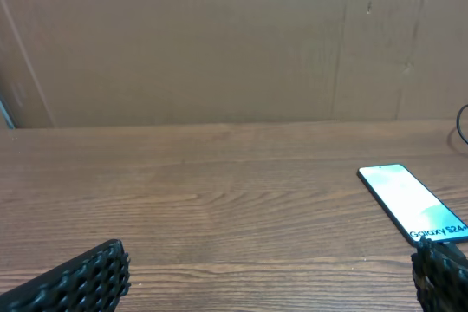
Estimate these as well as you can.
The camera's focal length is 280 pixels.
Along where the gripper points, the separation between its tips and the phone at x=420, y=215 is 20.7 cm.
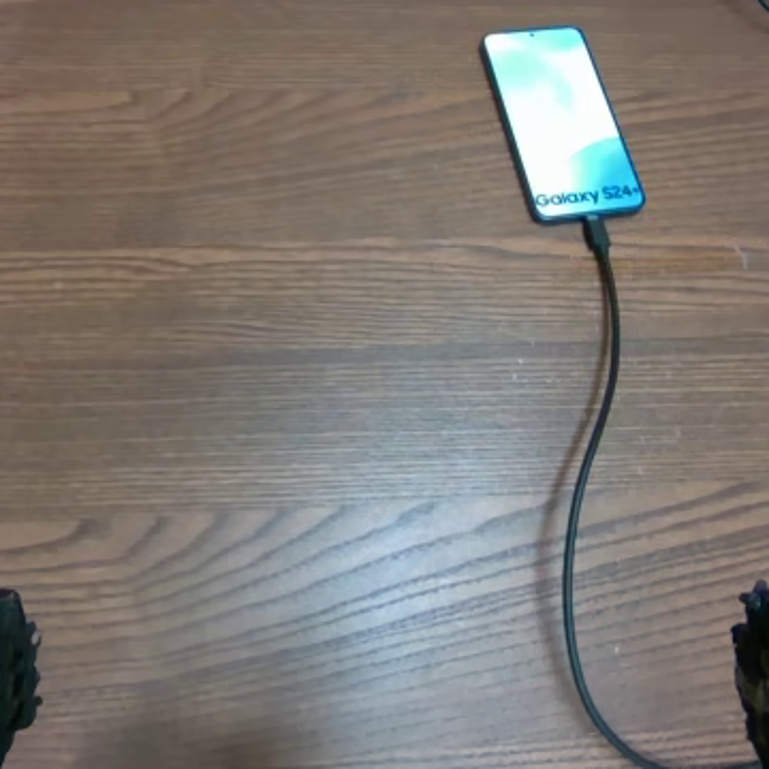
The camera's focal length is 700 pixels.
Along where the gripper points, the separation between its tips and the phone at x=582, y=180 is 38.9 cm.
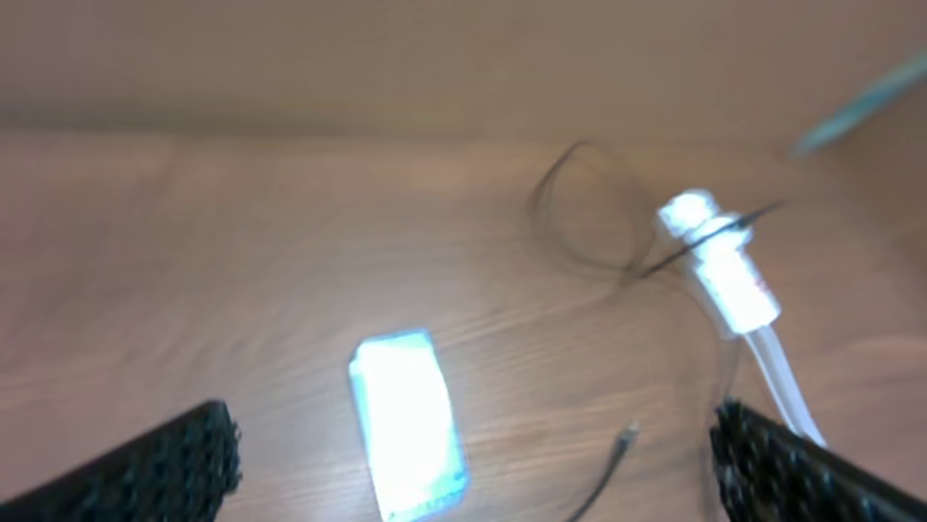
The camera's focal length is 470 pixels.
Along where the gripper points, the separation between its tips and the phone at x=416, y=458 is 24.4 cm.
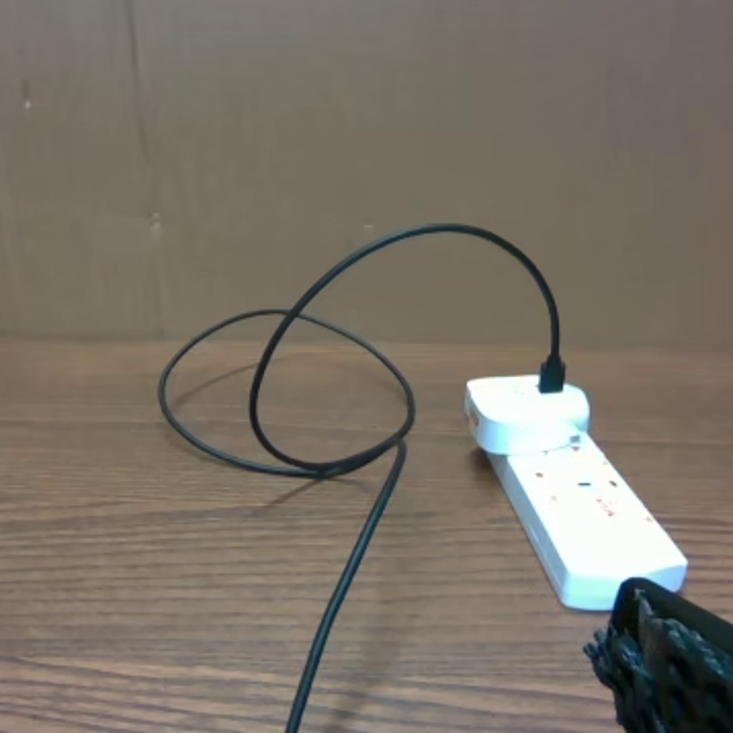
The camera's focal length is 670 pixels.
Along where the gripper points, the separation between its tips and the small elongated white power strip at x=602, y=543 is 19.7 cm.
